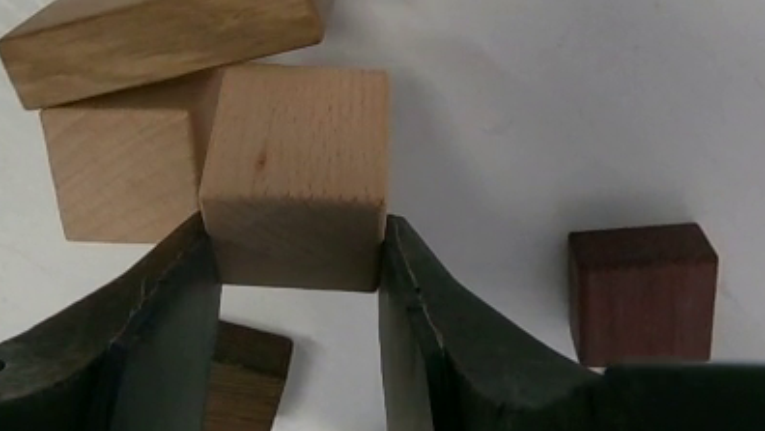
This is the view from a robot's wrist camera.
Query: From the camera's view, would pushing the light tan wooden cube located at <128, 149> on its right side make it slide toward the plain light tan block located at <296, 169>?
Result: No.
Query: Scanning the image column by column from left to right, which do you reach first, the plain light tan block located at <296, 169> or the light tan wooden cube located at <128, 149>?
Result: The light tan wooden cube.
